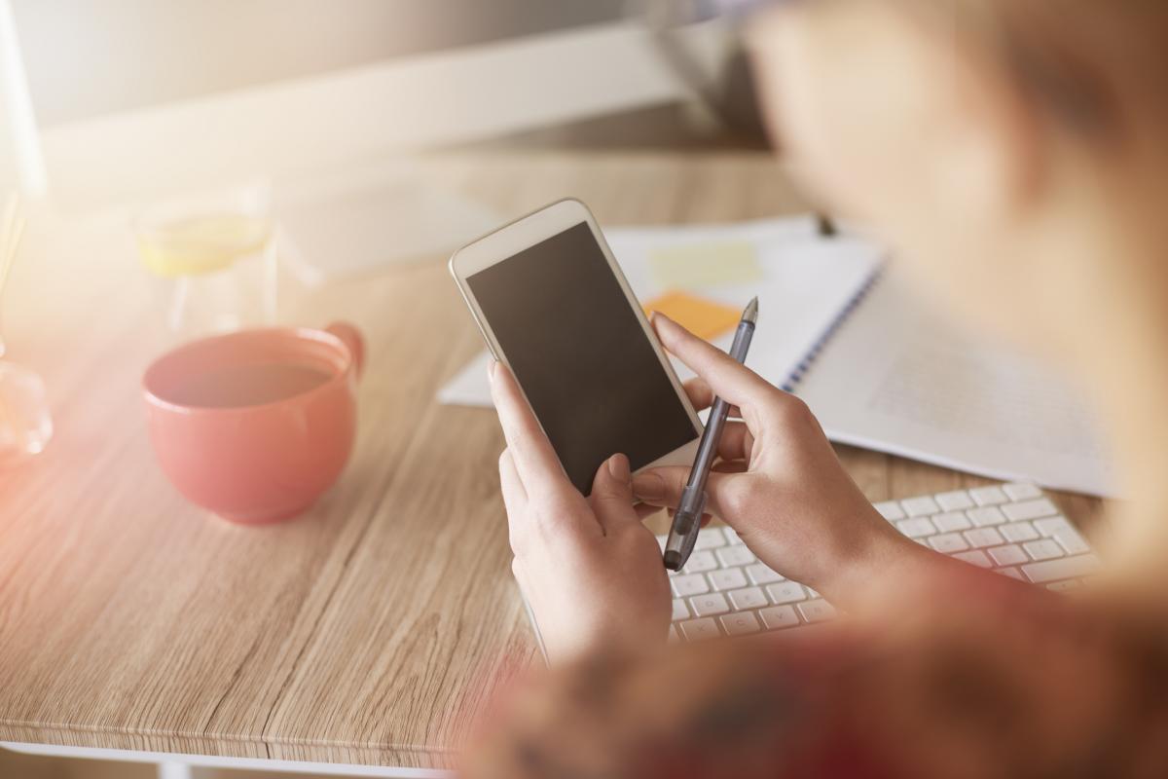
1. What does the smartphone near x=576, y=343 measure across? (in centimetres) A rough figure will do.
7
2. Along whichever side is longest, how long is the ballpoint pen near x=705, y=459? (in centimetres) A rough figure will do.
14
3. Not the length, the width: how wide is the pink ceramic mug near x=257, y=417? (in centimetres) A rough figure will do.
11
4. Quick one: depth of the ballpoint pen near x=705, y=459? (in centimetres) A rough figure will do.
82
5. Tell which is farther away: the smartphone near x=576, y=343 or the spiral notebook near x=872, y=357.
spiral notebook
